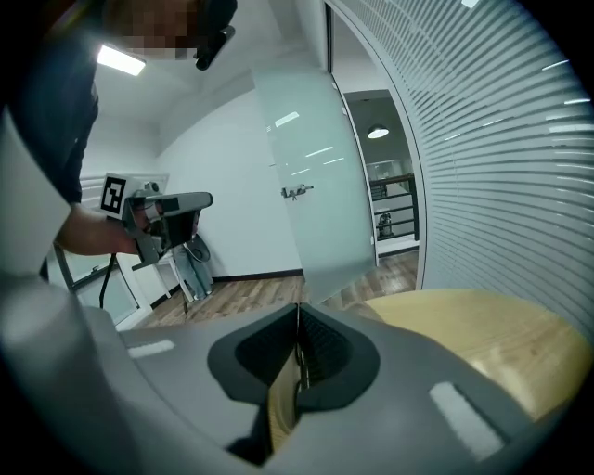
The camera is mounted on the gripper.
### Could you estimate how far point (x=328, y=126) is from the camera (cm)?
107.2 cm

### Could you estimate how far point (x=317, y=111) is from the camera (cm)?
101.1 cm

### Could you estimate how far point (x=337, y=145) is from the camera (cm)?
113.2 cm

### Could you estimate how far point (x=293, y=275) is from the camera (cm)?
190.5 cm

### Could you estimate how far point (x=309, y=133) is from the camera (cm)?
100.2 cm

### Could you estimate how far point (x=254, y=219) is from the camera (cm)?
177.2 cm

